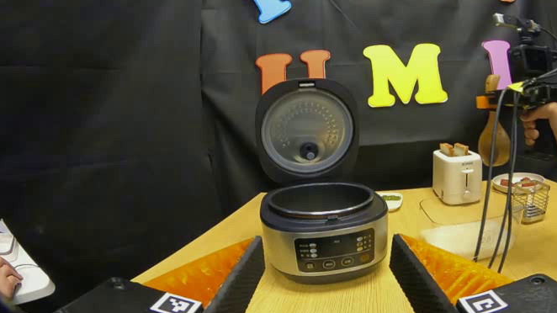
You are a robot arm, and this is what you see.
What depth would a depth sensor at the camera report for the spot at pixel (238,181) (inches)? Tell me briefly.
The spot at pixel (238,181) sits about 49.0 inches away.
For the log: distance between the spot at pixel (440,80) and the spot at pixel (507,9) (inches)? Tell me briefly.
roughly 24.8 inches
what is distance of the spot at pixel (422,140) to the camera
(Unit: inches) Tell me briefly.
About 39.5 inches.
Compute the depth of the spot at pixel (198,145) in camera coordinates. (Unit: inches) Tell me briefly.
45.0 inches.
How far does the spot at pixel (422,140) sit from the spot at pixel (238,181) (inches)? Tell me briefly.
Roughly 33.4 inches.
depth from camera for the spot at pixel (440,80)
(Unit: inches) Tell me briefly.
The camera is 37.4 inches from the spot at pixel (440,80).
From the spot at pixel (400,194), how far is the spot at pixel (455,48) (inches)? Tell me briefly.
The distance is about 30.8 inches.
